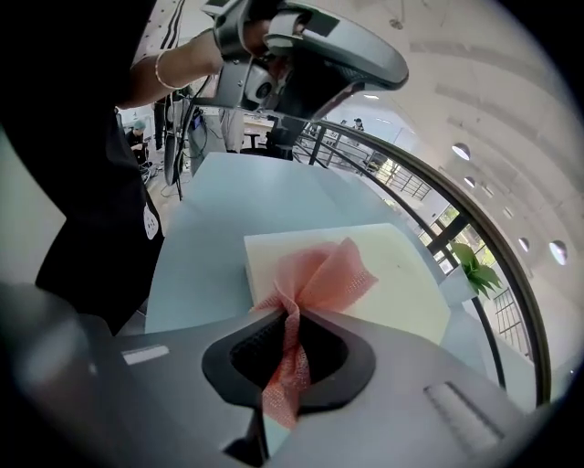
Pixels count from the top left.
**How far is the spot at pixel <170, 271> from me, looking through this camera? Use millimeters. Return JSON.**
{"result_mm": 156}

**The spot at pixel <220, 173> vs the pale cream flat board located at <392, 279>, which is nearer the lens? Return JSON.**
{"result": "pale cream flat board located at <392, 279>"}

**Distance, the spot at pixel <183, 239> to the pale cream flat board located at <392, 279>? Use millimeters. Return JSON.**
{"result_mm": 336}

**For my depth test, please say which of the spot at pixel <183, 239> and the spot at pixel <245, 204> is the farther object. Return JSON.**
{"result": "spot at pixel <245, 204>"}

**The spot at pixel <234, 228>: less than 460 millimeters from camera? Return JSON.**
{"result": true}

